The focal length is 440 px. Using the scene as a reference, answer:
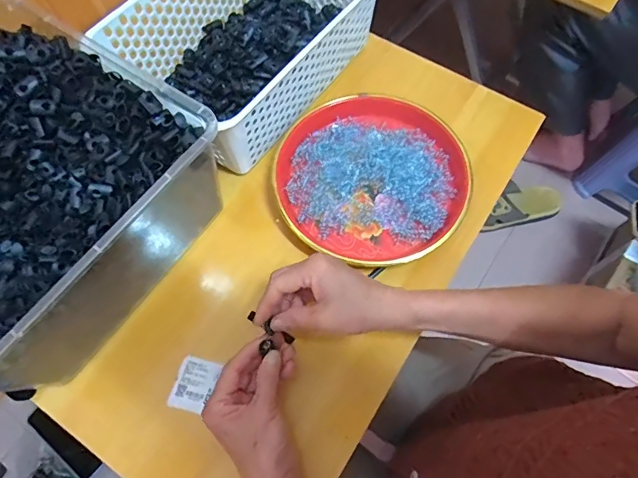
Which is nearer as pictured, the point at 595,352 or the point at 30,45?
the point at 595,352

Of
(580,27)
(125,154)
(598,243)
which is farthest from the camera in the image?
(598,243)

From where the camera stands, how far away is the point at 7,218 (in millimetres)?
402

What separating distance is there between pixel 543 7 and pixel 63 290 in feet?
2.824

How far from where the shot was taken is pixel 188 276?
1.669ft

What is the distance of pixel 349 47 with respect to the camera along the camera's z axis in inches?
21.75

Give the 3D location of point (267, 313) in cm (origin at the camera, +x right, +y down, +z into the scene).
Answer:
(-4.5, 6.5, 38.7)

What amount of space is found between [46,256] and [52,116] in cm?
13.7

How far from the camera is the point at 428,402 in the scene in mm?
510

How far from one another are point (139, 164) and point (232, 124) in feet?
0.310

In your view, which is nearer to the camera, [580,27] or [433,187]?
[433,187]

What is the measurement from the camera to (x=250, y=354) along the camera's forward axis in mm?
399

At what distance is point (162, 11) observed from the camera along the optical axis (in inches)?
20.88

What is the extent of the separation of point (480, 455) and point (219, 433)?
21.5 cm

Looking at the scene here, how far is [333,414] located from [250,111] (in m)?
0.318

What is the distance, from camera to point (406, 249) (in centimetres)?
48.5

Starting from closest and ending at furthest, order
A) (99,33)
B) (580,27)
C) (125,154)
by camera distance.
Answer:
(125,154), (99,33), (580,27)

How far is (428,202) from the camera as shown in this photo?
49.5cm

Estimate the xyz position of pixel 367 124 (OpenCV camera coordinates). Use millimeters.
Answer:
(61, -144, 548)

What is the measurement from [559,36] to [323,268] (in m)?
0.748

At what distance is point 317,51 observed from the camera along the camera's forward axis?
19.29 inches

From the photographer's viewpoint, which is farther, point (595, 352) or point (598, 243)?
point (598, 243)

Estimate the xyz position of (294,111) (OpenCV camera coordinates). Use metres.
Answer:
(-0.029, -0.153, 0.527)
